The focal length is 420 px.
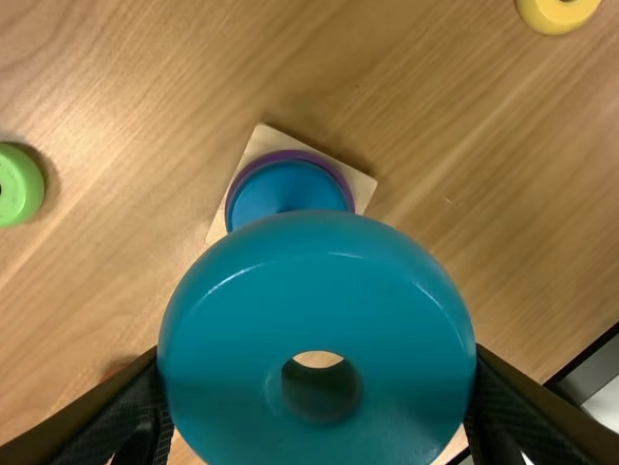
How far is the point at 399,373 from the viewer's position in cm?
7.3

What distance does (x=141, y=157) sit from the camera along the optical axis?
26.9 centimetres

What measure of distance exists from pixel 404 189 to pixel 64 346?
0.870ft

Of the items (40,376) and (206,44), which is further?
(40,376)

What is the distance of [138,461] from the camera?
0.065 metres

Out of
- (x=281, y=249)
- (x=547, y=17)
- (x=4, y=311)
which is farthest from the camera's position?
(x=4, y=311)

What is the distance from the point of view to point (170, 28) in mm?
251

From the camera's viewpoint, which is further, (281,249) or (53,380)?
(53,380)

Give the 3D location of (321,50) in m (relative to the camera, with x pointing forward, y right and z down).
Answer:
(0.258, 0.008, -0.115)

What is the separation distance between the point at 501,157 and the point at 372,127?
0.301 feet

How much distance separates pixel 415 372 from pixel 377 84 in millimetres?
228

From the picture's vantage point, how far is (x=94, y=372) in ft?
0.995

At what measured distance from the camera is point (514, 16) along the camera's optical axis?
0.847 ft

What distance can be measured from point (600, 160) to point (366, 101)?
0.170 metres

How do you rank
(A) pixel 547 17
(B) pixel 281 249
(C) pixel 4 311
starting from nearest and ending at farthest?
1. (B) pixel 281 249
2. (A) pixel 547 17
3. (C) pixel 4 311

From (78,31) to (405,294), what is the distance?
0.898 feet

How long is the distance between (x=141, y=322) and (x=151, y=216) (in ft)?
0.259

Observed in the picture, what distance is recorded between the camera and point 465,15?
10.11 inches

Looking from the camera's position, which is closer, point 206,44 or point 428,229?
point 206,44

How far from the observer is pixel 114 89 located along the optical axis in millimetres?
258

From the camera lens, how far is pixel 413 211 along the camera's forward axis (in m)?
0.285

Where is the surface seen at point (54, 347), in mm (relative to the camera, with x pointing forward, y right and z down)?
(297, -184, 83)

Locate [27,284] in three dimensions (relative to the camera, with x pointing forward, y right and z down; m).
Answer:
(0.286, -0.195, 0.036)
